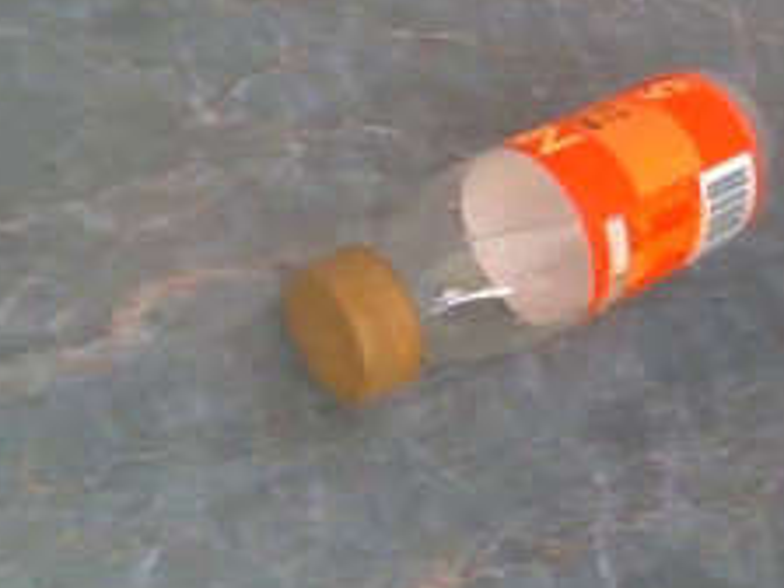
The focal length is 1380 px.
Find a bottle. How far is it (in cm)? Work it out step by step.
Position in the image: (558, 222)
Edge pixels: (487, 153), (573, 325)
Size in pixels = sqrt((573 - 487)**2 + (325 - 153)**2) = 192 px
Real size ~ 5.5 cm
Distance from the camera = focal length * real size / size in pixels = 1380 * 5.5 / 192 = 39.5 cm
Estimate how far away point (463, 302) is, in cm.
37.9
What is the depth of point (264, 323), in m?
0.383
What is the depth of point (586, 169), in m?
0.392
